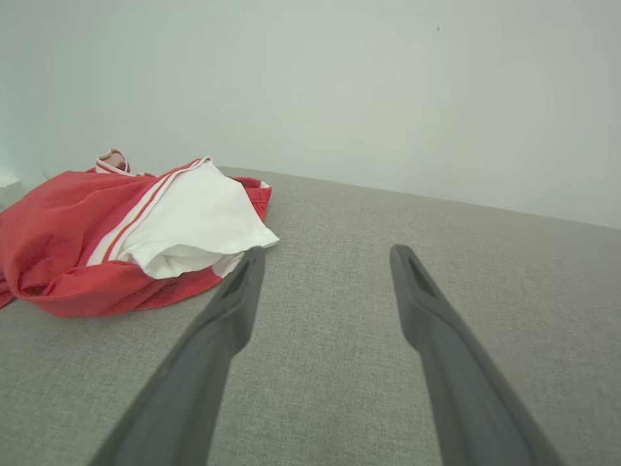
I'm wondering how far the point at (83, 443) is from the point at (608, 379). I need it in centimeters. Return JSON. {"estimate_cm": 35.7}
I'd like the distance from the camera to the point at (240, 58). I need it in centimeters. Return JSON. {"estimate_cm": 62.5}
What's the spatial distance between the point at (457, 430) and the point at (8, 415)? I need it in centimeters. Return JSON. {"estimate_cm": 25.9}
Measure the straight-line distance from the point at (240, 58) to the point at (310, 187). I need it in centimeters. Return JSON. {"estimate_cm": 34.1}
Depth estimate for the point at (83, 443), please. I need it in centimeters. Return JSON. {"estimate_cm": 17.4}
